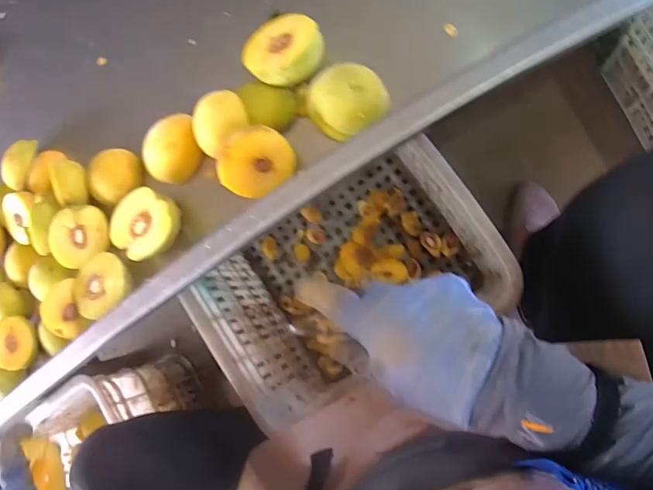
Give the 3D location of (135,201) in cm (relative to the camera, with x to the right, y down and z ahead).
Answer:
(-17.4, -4.5, 41.8)

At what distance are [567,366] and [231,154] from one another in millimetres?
291

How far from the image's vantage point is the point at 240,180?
1.274ft

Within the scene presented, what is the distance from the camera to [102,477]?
14.99 inches

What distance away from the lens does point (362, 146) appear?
1.166ft

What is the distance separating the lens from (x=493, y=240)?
0.49 metres

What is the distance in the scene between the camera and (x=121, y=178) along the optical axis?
44.9 centimetres

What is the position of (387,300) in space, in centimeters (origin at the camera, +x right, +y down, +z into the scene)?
(4.0, 3.5, 30.9)

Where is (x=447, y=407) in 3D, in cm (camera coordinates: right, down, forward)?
(7.7, 9.7, 27.7)

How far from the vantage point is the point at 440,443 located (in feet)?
1.27

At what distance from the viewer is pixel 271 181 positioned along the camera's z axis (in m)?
0.41

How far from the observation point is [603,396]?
260 mm

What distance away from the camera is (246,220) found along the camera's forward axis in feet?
1.24

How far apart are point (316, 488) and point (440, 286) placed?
24.4 cm
